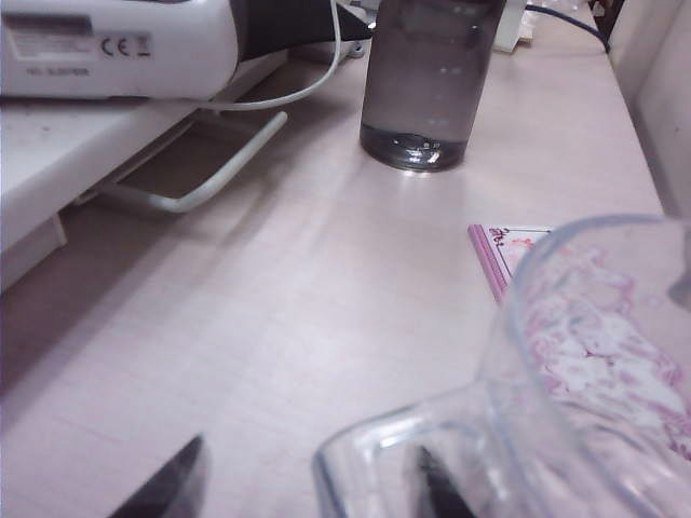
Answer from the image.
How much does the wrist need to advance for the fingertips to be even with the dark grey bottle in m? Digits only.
0.218

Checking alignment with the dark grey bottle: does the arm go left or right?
right

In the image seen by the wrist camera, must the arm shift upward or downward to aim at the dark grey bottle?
up

